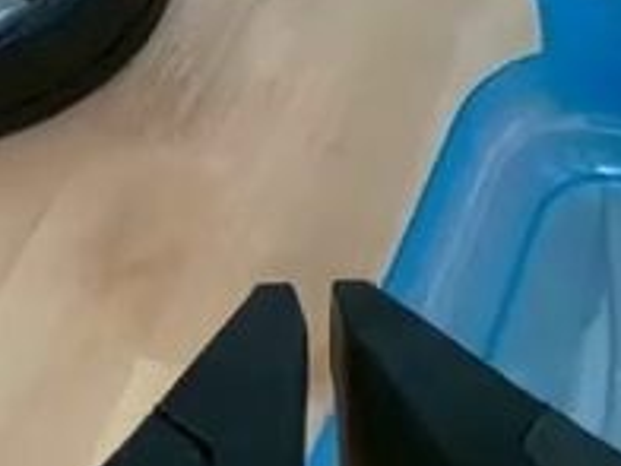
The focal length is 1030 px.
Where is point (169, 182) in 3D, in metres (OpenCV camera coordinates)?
(-0.039, -0.014, 0.280)

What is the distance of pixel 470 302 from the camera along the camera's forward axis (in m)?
0.230

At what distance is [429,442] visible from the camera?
0.075m

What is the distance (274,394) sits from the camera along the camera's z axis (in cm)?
8.0

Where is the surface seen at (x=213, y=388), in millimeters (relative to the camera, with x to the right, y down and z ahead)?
(-8, 12, 80)

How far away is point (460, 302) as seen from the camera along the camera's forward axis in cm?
23.0

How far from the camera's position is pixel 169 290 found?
257mm

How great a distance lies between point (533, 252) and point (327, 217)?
5.3 cm

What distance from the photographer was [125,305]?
257 millimetres

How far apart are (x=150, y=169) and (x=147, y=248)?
0.029 meters

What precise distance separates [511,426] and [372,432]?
0.017m

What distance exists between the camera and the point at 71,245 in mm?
272

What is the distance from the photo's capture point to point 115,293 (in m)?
0.259

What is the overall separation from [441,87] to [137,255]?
95 mm

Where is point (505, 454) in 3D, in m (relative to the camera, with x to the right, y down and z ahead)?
(0.013, 0.015, 0.072)

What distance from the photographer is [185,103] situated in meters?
0.300
